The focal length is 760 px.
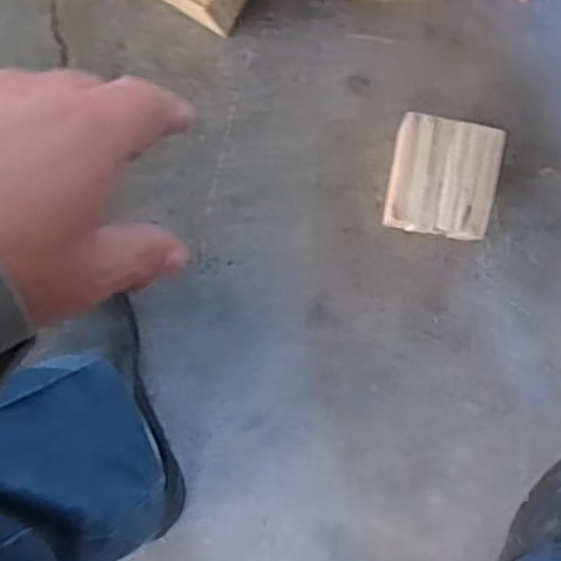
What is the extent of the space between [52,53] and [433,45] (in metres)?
0.351

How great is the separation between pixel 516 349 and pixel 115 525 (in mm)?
383

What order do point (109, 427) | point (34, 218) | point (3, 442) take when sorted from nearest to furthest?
1. point (34, 218)
2. point (3, 442)
3. point (109, 427)

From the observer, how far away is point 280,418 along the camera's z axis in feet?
2.307

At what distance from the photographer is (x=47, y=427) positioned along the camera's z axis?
1.748 ft

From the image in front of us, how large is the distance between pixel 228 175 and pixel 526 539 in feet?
1.397

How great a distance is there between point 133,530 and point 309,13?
0.468 m

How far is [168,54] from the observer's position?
0.717m

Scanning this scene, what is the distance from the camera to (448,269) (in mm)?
691

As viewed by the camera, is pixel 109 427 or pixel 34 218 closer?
pixel 34 218

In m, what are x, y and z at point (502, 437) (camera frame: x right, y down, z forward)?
(0.211, 0.149, 0.695)

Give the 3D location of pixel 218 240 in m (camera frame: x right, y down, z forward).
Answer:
(-0.055, -0.036, 0.711)

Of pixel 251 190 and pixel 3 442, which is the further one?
pixel 251 190

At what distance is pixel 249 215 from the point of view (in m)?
0.709

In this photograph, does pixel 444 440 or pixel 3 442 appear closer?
pixel 3 442

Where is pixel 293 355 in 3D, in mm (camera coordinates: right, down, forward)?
(14, 70, 703)

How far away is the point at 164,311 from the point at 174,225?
0.080m

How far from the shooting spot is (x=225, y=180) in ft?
2.333

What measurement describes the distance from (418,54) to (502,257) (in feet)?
0.659

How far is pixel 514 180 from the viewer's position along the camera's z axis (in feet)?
2.246

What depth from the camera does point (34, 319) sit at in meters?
0.259

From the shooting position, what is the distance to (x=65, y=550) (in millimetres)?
515

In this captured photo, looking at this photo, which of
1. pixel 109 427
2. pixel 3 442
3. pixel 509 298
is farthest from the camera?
pixel 509 298
